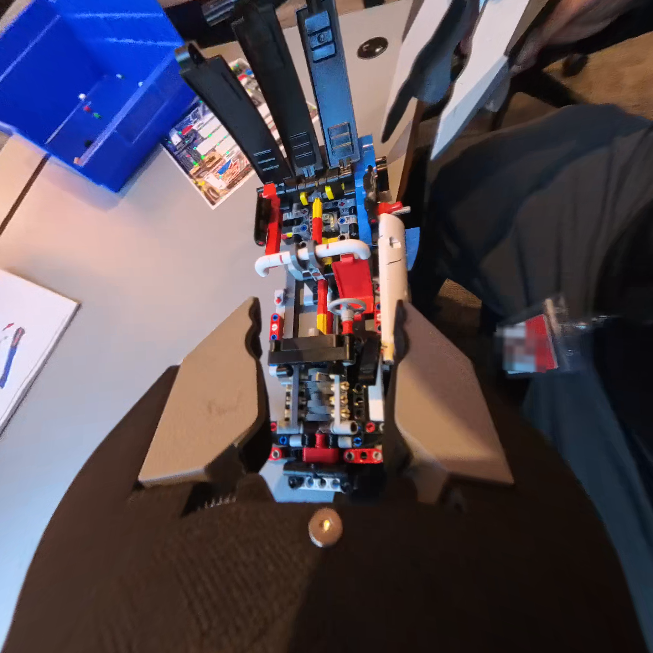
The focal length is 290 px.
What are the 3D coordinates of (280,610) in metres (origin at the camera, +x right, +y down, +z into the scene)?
(-0.006, 0.041, 0.041)

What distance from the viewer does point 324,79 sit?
0.15 meters

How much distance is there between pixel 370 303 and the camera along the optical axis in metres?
0.18

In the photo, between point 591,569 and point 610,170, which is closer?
point 591,569

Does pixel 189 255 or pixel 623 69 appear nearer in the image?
pixel 189 255

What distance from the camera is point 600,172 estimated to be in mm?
269

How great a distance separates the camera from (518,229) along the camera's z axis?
29.8cm

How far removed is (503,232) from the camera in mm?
310

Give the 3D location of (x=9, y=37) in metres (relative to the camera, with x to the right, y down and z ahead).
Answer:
(-0.459, -0.420, 0.422)

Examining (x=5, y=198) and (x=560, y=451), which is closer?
(x=560, y=451)

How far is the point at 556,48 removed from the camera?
26.2 cm

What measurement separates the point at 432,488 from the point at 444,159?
0.41 metres

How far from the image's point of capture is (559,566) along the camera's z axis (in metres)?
0.05

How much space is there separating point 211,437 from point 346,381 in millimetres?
103

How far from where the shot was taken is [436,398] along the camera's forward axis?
7.9 centimetres

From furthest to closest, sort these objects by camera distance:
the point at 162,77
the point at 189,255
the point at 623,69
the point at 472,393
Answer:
the point at 623,69, the point at 162,77, the point at 189,255, the point at 472,393

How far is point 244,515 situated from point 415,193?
0.32 metres

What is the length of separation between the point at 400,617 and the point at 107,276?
1.325 ft

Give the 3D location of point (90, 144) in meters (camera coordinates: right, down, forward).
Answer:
(-0.354, -0.274, 0.435)

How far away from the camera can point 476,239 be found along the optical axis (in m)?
0.33

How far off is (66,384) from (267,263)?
277 millimetres

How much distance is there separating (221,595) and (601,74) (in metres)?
1.61

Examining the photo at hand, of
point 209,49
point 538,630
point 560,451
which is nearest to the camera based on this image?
point 538,630
